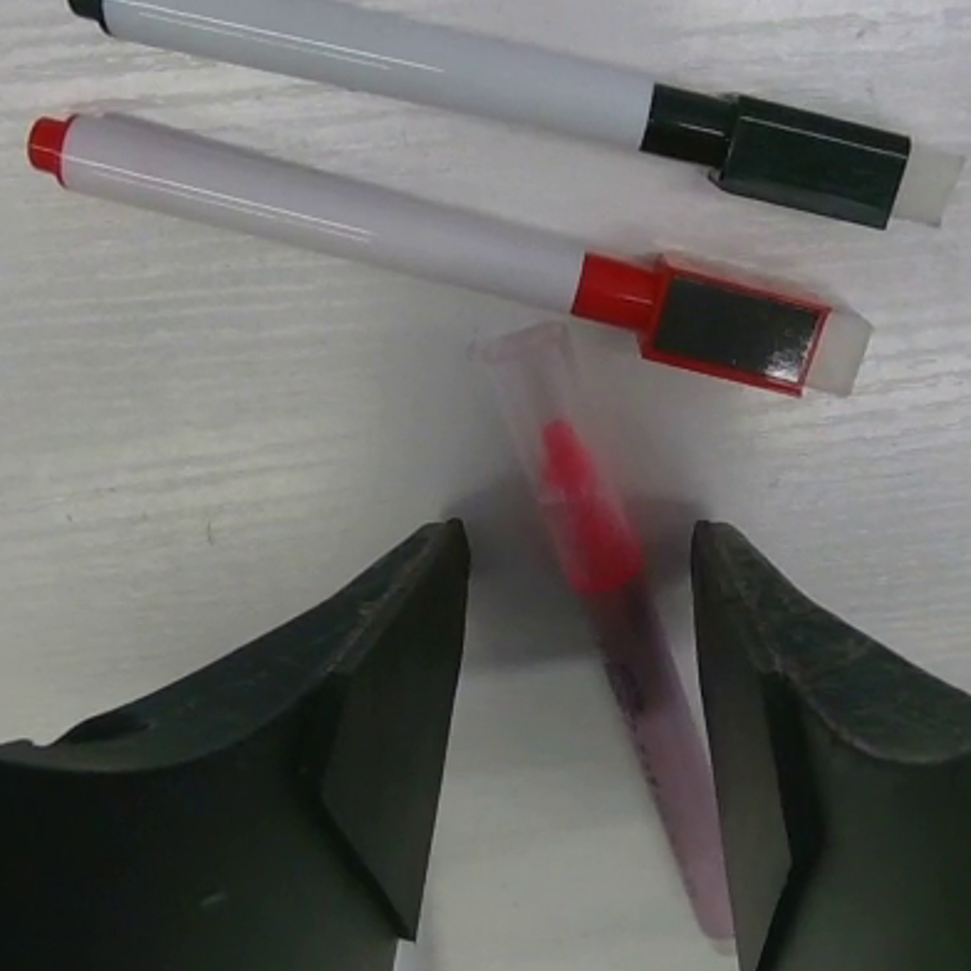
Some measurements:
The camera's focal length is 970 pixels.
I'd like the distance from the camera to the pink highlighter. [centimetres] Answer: 13.9 centimetres
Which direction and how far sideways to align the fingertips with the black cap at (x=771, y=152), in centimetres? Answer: 2.5 centimetres right
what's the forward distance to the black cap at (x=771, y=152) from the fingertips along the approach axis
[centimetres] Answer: 2.1 centimetres
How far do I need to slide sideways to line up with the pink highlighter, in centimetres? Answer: 0.7 centimetres left
